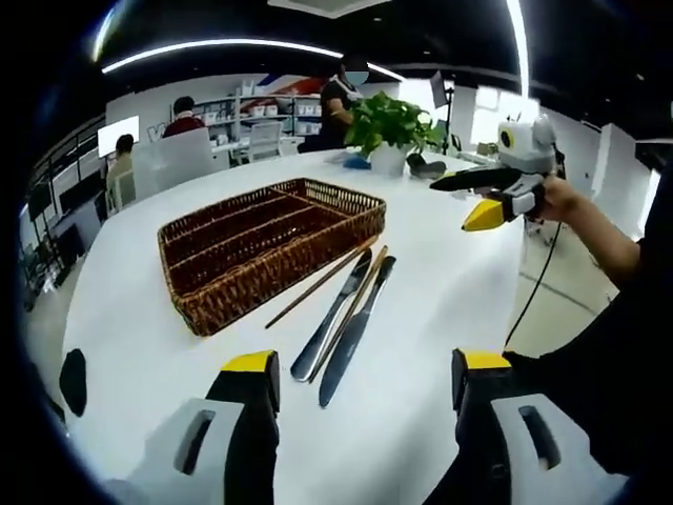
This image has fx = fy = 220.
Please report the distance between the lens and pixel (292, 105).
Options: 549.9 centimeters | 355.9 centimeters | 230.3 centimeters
355.9 centimeters
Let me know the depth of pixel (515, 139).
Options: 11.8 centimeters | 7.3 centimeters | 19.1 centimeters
19.1 centimeters
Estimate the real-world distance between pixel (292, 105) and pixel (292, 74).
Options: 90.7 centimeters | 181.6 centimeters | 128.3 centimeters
90.7 centimeters
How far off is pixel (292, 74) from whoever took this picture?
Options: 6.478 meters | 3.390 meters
3.390 meters
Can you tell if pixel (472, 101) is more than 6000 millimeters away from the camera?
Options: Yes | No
No
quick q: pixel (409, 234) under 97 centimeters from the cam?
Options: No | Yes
Yes
